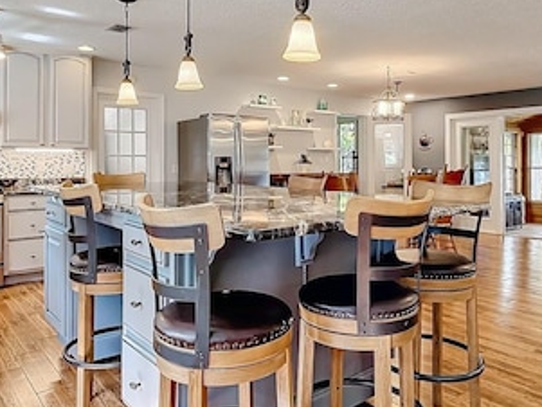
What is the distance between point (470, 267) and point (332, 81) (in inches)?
219

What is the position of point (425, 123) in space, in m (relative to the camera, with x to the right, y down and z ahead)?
(2.97, -1.56, 9.32)

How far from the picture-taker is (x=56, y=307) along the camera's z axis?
3459 millimetres

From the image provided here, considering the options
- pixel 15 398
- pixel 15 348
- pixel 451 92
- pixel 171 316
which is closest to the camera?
pixel 171 316

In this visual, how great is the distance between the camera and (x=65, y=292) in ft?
10.7

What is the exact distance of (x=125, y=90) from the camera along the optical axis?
3.81 metres

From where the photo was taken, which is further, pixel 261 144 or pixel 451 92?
pixel 451 92

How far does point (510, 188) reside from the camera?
394 inches

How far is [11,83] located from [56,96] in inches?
17.3

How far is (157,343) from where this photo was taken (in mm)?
1574

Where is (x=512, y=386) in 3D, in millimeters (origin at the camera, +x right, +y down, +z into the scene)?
(1312, 974, 2743)

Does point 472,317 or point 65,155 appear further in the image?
point 65,155

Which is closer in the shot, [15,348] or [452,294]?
[452,294]

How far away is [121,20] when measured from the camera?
4.17 m

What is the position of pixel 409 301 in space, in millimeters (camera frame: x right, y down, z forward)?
(469, 320, 1688)

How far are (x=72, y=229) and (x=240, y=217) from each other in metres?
1.49

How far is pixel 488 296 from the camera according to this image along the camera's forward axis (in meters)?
4.53

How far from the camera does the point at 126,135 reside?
632 centimetres

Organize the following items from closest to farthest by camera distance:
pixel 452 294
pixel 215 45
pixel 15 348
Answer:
pixel 452 294 → pixel 15 348 → pixel 215 45

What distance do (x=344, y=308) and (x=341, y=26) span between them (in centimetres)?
319

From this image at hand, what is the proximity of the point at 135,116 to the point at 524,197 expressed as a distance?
793 cm

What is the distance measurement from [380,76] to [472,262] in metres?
4.97

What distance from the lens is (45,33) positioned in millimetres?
4619
